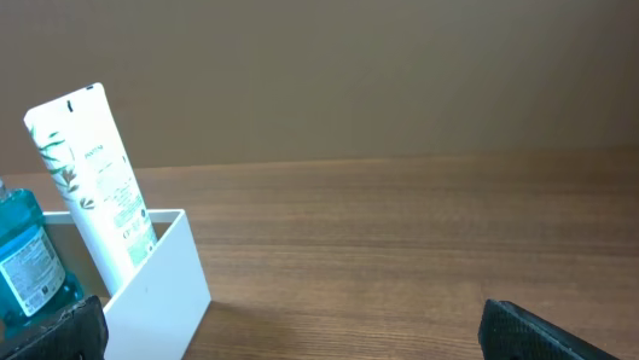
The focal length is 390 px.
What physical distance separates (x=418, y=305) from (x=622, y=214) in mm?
261

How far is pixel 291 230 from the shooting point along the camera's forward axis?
47.1 centimetres

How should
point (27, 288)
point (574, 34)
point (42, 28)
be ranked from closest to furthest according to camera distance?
point (27, 288)
point (574, 34)
point (42, 28)

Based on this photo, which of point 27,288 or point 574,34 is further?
point 574,34

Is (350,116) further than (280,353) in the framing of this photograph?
Yes

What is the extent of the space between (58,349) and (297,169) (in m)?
0.55

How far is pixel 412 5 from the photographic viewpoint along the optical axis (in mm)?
504

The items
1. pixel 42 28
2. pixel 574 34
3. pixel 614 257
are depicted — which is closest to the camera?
pixel 614 257

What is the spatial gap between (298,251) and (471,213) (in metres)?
0.20

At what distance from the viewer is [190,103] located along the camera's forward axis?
615 mm

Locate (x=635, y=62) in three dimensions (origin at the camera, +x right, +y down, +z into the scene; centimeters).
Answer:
(40.2, -15.0, 50.9)

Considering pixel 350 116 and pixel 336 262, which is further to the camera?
pixel 350 116

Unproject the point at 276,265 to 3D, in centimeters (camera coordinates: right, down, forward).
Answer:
(-4.6, 9.0, 41.5)

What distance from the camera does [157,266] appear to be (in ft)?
0.92

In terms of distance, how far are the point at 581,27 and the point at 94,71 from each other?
70.0 centimetres

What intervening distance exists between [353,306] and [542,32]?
421 millimetres

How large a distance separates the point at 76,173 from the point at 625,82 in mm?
634

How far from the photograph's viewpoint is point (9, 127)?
69.0 centimetres

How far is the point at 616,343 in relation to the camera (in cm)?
29.3

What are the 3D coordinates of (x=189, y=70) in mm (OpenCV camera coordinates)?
(-200, -168, 589)

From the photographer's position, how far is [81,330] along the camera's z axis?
0.268ft

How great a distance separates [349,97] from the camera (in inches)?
22.61

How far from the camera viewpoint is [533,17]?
19.52 inches
